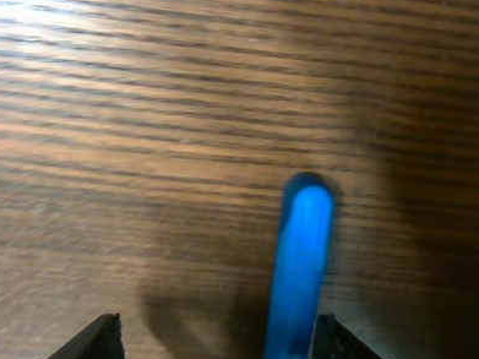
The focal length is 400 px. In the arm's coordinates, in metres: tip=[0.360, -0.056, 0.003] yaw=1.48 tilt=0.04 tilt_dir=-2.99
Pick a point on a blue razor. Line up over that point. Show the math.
Blue razor: pixel (303, 266)
Spot straight below the gripper: (217, 293)
Gap right in the image: about 0.020 m
Gap up in the image: about 0.017 m
Image right, in the arm's axes = (cos(yaw), sin(yaw)) = (cos(1.48), sin(1.48)) = (0.091, 0.996)
Image up, in the arm's axes = (-sin(yaw), cos(yaw)) = (-0.996, 0.091)
Move = gap right * image right + gap up * image up = 0.020 * (0.091, 0.996) + 0.017 * (-0.996, 0.091) = (-0.015, 0.021) m
Goal = tip + move = (0.360, -0.056) + (-0.015, 0.021) = (0.345, -0.035) m
Length of the move = sqrt((-0.015)^2 + 0.021^2) = 0.026 m
Lined up before the move (within 0.02 m)? 0.026 >= 0.02, so no
